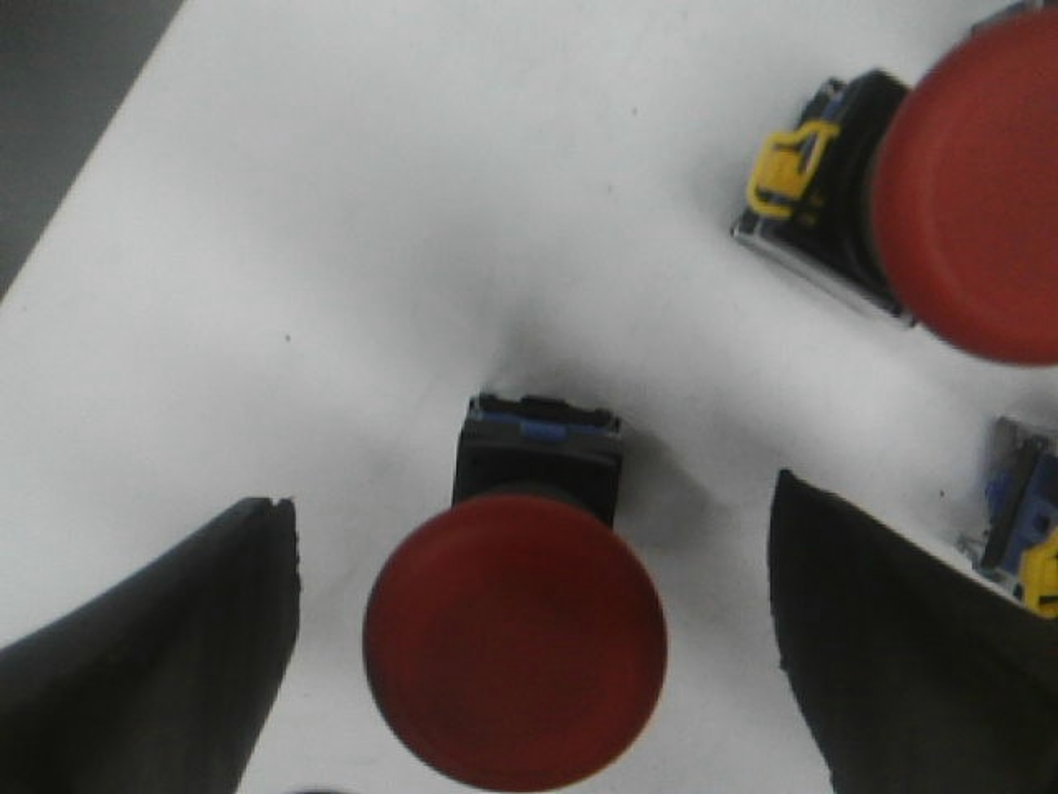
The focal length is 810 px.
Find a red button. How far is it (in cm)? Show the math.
Position in the image: (516, 632)
Opposite edges: (371, 593), (657, 593)
Apparent span = 657 - 371 = 286 px
Actual span ≈ 3.6 cm
Distance from the camera = focal length · actual span / apparent span = 810 · 3.6 / 286 = 10.2 cm
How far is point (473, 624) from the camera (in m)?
0.10
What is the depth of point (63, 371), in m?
0.17
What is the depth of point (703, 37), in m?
0.16
